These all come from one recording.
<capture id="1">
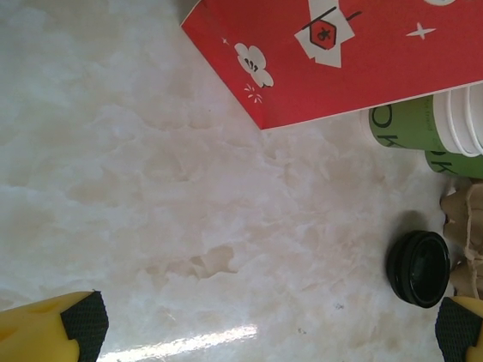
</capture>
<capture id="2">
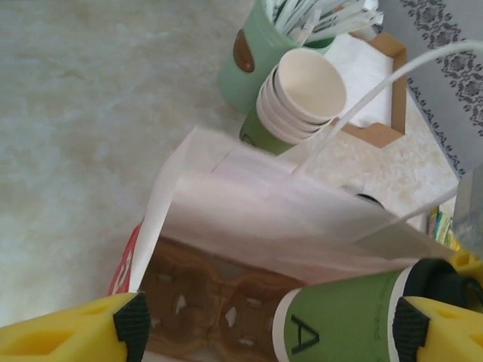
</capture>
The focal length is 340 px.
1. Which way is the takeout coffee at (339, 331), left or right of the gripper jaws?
My answer: right.
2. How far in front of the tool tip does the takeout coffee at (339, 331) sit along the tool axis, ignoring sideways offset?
6.7cm more.
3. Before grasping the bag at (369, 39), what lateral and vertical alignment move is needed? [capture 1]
Shift it 4.7cm to the right and 6.5cm up.
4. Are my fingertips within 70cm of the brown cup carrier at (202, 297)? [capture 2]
yep
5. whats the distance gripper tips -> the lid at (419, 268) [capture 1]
38.0cm from the fingertips.
